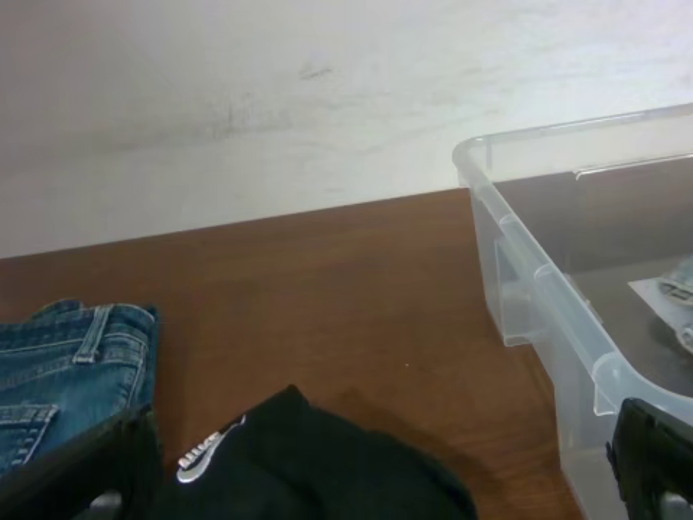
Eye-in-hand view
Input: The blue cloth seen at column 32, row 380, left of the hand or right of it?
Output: left
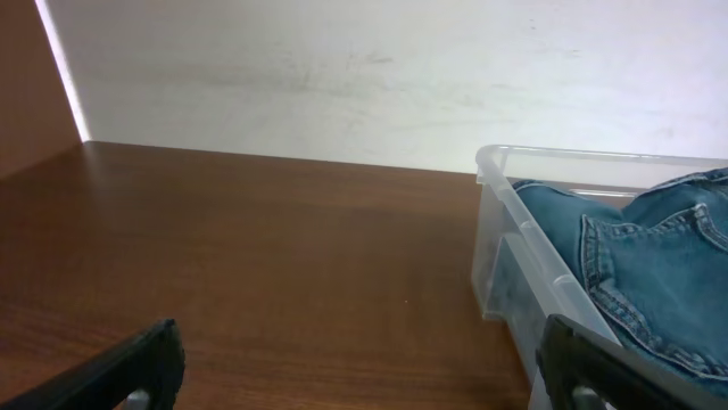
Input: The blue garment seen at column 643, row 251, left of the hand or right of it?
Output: right
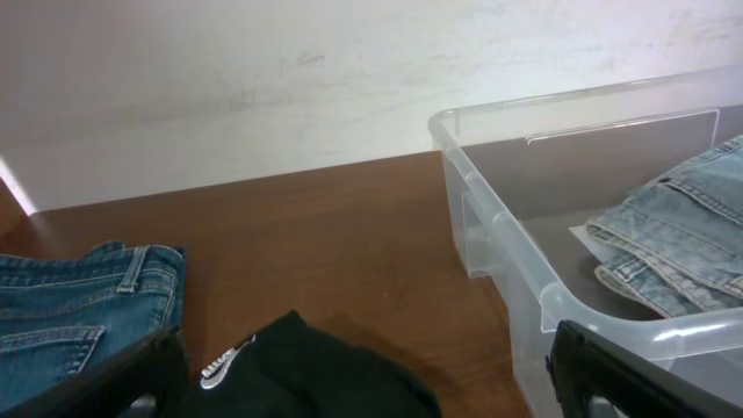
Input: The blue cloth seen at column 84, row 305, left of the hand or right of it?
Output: left
